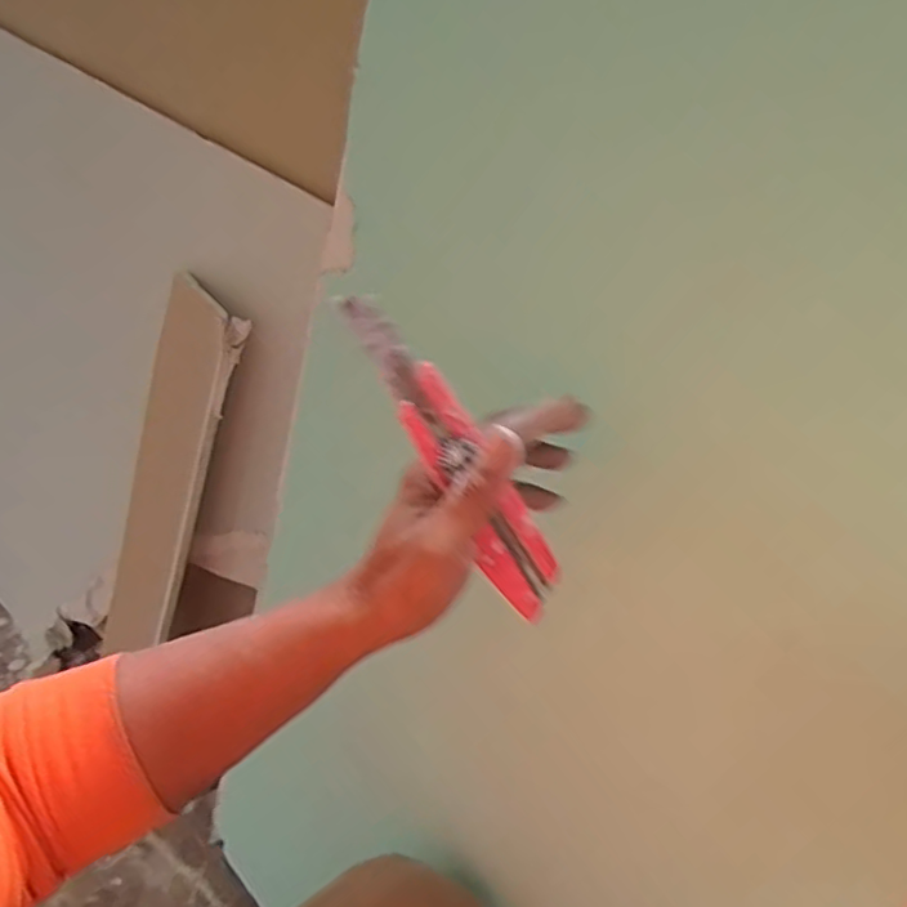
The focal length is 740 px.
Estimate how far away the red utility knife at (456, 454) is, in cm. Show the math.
Edge pixels: (361, 297), (536, 619)
Physical span across the view ≈ 18.2 cm
Apparent span = √((536 − 361)² + (619 − 297)²) = 366 px
Depth = focal length × physical span / apparent span = 740 × 18.2 / 366 = 36.8 cm
